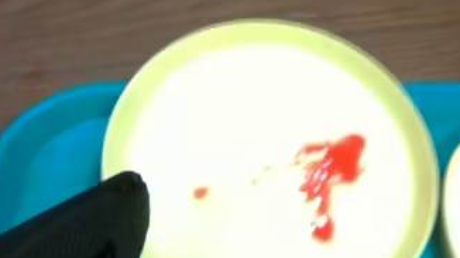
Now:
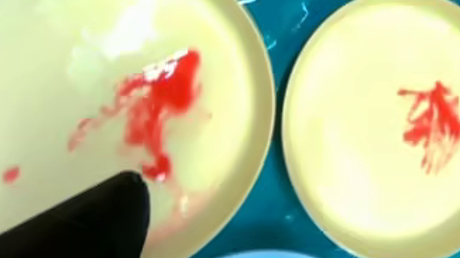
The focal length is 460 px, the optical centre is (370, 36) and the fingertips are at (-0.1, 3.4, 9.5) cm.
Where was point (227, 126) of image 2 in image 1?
[387, 208]
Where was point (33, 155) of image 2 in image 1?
[222, 183]
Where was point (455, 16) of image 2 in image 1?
out of view
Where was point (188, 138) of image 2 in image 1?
[351, 207]
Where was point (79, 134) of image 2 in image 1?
[263, 176]
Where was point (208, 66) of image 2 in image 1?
[372, 150]
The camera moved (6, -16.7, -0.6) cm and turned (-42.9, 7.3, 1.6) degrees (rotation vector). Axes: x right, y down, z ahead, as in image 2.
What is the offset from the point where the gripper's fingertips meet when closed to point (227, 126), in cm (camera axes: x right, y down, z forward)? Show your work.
In image 1: (387, 208)
Lens distortion: small
With the camera's turn undone = (387, 208) rotated by (42.9, -7.3, -1.6) degrees = (325, -154)
Disparity in y = -154 - 126 = -280 px
Pixels from centre = -154 - 36 = -190 px
Depth = (focal length × move down - pixels from centre × move ahead) / disparity = (460 × (-16.7) - (-190) × (-0.6)) / (-280) = (-7682 - 114) / (-280) = -7796 / (-280) = 27.8 cm
Right of the camera = (x - centre x) × depth / focal length = (227 - 370) × 27.8 / 460 = -8.6 cm
Down from the camera = (y - centre y) × depth / focal length = (126 - 36) × 27.8 / 460 = 5.4 cm
From the fingertips = (right, down, depth) - fingertips = (-8.6, 5.4, 27.8) - (-0.1, 3.4, 9.5) = (-8.5, 2.0, 18.3) cm
Between the fingers? no
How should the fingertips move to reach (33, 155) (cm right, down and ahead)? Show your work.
In image 1: (222, 183)
Lens distortion: small
With the camera's turn undone = (222, 183) rotated by (42.9, -7.3, -1.6) degrees = (142, -177)
Disparity in y = -177 - 155 = -332 px
Pixels from centre = -177 - 36 = -213 px
Depth = (focal length × move down - pixels from centre × move ahead) / disparity = (460 × (-16.7) - (-213) × (-0.6)) / (-332) = (-7682 - 127.8) / (-332) = -7809.8 / (-332) = 23.5 cm
Right of the camera ≈ -17.5 cm
Down from the camera ≈ 6.2 cm
From the fingertips = (right, down, depth) - fingertips = (-17.5, 6.2, 23.5) - (-0.1, 3.4, 9.5) = (-17.4, 2.8, 14.0) cm
Between the fingers? no
